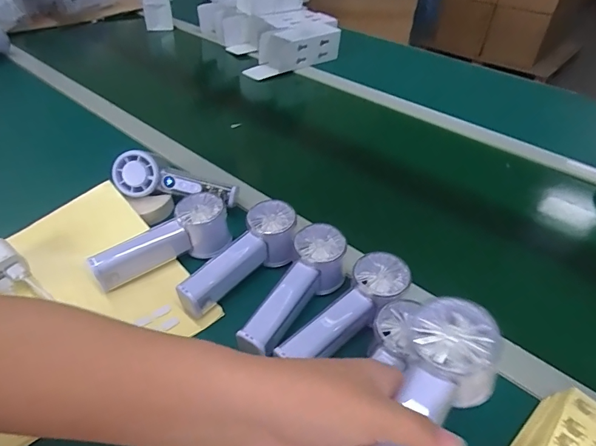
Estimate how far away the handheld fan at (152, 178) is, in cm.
53.2
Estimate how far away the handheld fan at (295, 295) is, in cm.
42.3
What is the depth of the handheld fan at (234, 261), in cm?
44.5
